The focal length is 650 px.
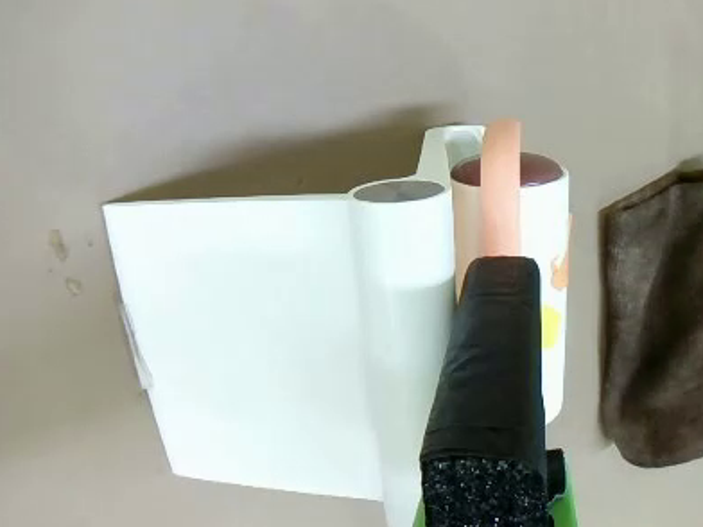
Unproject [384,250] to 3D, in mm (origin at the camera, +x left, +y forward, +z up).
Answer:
(-8, 155, 3)

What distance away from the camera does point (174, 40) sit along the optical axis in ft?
0.648

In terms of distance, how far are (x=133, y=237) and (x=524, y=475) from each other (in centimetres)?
14.9

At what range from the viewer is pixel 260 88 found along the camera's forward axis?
21.6 cm

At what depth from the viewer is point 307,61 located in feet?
0.728

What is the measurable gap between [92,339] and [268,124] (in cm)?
9.4

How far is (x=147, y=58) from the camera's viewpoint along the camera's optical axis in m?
0.195

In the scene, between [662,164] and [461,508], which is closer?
[461,508]

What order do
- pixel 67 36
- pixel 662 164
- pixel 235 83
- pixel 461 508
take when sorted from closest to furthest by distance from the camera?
pixel 461 508, pixel 67 36, pixel 235 83, pixel 662 164

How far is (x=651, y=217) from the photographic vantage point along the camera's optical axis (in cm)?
32.6

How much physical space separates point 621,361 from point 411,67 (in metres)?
0.214

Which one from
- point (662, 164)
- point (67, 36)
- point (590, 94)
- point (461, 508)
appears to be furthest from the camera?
point (662, 164)

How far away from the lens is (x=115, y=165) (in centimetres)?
19.9

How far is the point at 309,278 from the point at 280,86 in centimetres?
7.7

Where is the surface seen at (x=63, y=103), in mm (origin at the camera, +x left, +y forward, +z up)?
(90, 185, 50)

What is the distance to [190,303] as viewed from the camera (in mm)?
199

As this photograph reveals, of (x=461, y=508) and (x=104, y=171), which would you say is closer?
(x=461, y=508)

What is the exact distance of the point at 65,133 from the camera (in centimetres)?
18.8

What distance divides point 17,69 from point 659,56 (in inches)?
11.89

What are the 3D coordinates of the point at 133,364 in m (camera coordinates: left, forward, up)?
(0.077, 0.217, -0.034)

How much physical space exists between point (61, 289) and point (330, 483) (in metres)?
0.108

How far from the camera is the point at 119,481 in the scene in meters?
0.224

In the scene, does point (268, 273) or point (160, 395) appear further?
point (160, 395)
